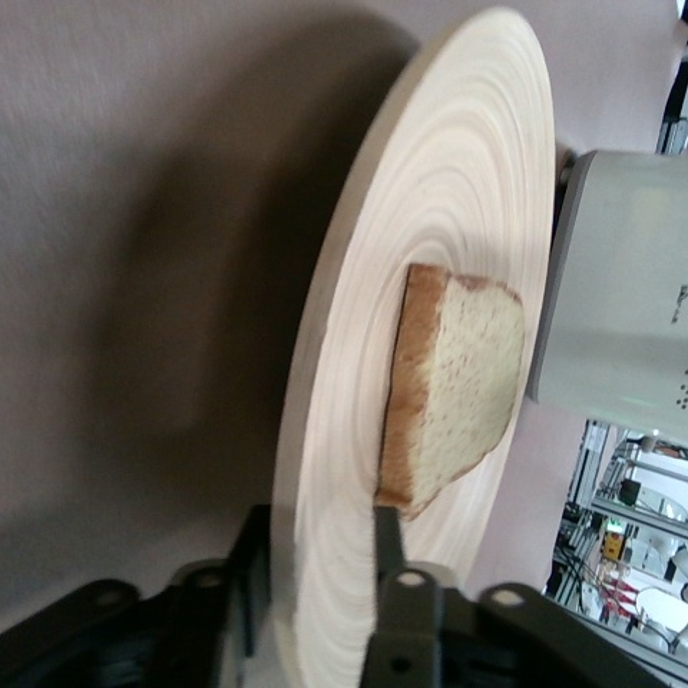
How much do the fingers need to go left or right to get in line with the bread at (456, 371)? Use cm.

5.3cm right

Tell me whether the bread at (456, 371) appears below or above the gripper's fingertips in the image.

above

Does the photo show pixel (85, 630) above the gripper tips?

no

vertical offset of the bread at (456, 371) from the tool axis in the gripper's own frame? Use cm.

4.5cm up

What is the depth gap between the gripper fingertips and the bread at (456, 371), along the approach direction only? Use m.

approx. 0.086m

